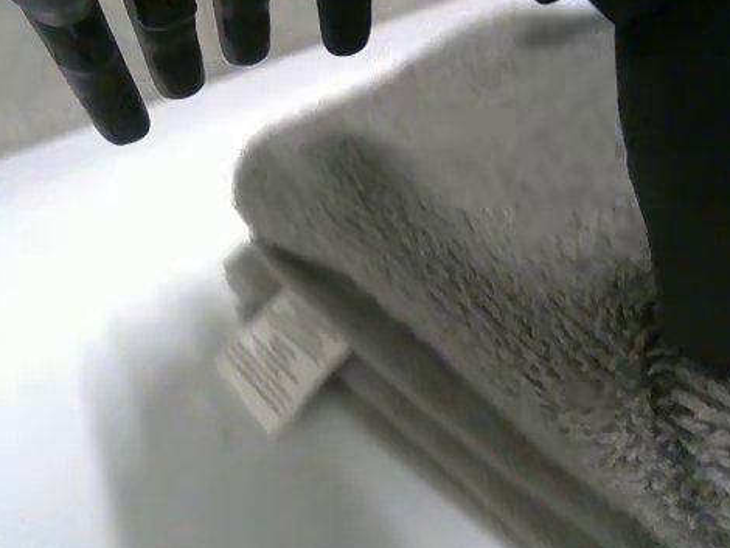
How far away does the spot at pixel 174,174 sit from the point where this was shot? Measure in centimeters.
50.6 cm
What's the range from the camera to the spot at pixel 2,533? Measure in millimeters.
290 mm
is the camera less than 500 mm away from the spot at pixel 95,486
yes
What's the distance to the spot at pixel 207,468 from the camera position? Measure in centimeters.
30.5 cm
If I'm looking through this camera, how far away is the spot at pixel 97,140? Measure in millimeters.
568 mm
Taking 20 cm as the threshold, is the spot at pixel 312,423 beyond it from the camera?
yes
